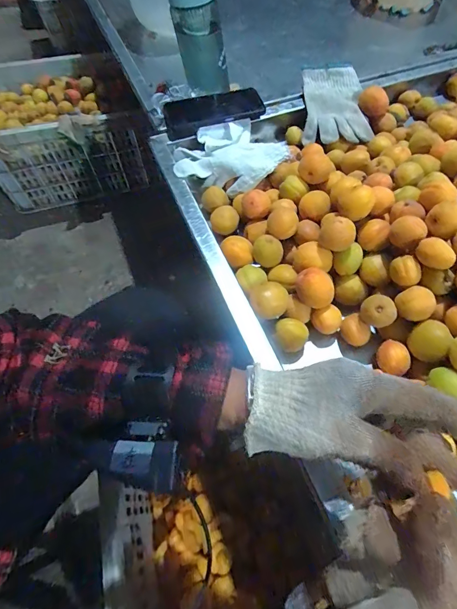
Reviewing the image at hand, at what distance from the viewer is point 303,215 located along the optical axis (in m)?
0.463

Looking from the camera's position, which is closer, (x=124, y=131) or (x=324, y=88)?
(x=324, y=88)

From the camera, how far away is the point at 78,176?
3.464ft

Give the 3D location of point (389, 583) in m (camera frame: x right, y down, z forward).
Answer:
(0.095, 0.158, 0.221)

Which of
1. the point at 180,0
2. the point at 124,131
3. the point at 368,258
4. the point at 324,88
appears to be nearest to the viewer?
the point at 368,258

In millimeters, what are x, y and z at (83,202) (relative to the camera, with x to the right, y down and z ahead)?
(-476, -346, 1131)

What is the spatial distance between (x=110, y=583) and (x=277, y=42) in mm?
1075

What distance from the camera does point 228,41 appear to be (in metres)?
0.759

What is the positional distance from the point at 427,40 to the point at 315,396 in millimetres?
1034

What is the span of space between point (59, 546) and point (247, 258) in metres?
0.623

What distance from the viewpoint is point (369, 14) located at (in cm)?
84.7

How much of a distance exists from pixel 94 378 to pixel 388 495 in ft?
0.726

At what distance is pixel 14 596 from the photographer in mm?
654

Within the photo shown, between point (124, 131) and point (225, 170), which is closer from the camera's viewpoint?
point (225, 170)

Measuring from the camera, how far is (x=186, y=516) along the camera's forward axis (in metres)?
0.661

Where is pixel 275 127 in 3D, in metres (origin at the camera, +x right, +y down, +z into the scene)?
(0.089, -0.332, 0.590)

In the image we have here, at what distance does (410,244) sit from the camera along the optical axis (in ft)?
1.220

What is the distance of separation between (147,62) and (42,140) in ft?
1.189

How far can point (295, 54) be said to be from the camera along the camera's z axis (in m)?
0.775

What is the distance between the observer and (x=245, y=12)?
82.4 centimetres

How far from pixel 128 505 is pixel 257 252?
1.314 ft

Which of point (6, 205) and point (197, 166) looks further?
point (6, 205)

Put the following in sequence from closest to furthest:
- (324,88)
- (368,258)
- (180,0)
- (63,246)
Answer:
(368,258)
(180,0)
(324,88)
(63,246)
